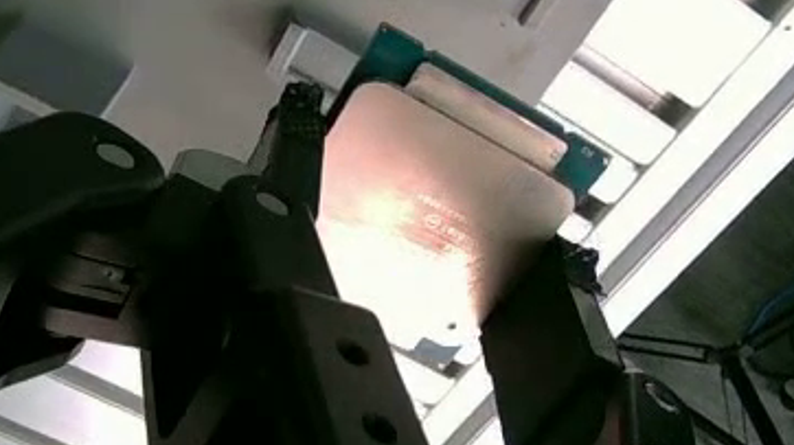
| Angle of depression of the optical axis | 58° |
